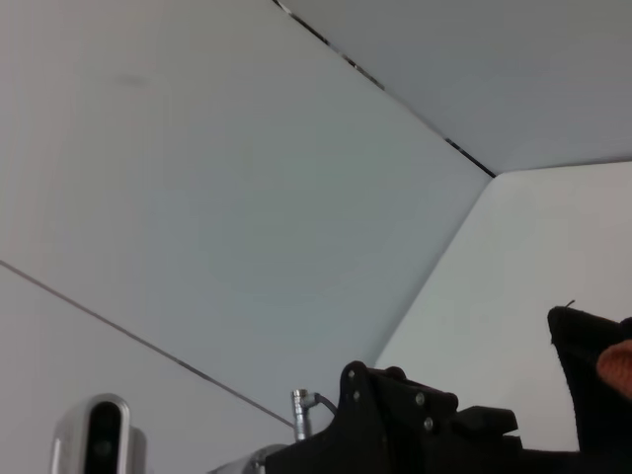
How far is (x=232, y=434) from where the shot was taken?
2.346 feet

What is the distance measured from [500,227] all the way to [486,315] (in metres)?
0.128

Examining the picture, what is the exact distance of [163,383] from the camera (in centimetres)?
68.7

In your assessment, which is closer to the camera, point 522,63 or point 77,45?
point 522,63

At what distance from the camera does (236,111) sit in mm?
693

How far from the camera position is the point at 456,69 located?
0.606 meters

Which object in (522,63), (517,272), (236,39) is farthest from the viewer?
(236,39)

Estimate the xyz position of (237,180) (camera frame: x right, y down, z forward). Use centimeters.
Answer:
(-10.0, -6.8, 69.9)

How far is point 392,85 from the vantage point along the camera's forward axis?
2.383 feet

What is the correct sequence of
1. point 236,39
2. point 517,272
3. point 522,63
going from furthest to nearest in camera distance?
point 236,39
point 517,272
point 522,63

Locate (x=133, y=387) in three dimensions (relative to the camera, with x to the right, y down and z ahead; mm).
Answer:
(-213, 168, 678)

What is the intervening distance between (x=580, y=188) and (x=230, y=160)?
14.92 inches

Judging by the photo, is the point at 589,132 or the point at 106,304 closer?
the point at 589,132

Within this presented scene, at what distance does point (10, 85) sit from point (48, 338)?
0.879ft

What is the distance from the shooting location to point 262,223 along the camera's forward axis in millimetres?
710

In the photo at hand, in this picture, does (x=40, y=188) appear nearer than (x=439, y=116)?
Yes

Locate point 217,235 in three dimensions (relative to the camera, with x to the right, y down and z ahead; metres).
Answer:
(-0.122, -0.004, 0.696)

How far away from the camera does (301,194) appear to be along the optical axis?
0.722 m

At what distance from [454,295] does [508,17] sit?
1.020 ft

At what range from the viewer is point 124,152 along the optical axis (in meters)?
0.660

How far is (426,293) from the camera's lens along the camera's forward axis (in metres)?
0.739

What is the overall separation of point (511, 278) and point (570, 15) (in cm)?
26.5

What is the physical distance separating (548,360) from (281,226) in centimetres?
34.2
